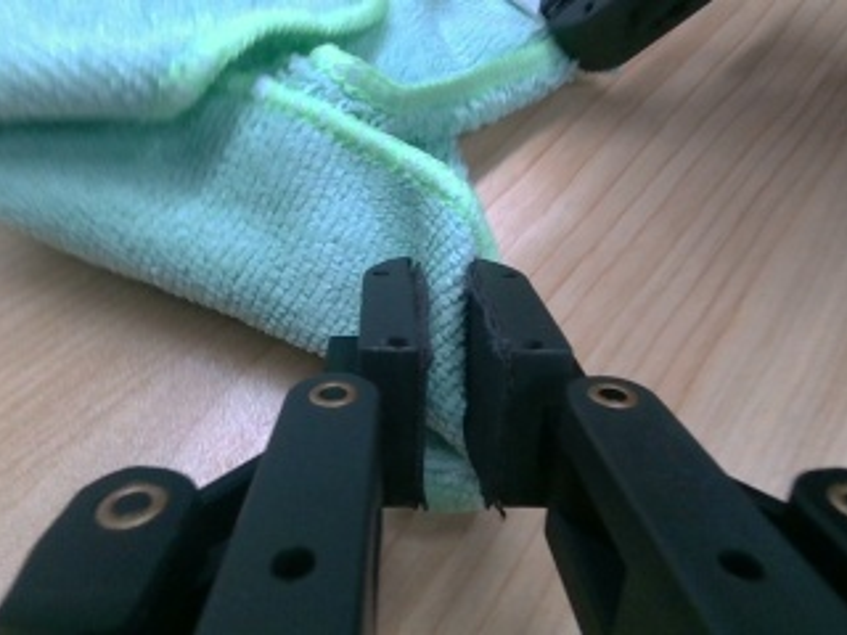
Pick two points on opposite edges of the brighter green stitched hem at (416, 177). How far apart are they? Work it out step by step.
Actual span: about 5.0 cm
Opposite edges: (290, 88), (491, 230)
Span in pixels = sqrt((491 - 290)^2 + (230 - 88)^2) = 246 px
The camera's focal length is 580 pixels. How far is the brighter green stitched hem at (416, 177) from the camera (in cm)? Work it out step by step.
Depth = focal length * actual span / span in pixels = 580 * 5.0 / 246 = 11.8 cm
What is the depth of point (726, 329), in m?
0.14
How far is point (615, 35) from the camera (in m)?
0.15
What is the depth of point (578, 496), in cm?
7.2
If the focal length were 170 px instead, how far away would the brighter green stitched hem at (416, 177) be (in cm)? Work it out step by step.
Depth = focal length * actual span / span in pixels = 170 * 5.0 / 246 = 3.5 cm
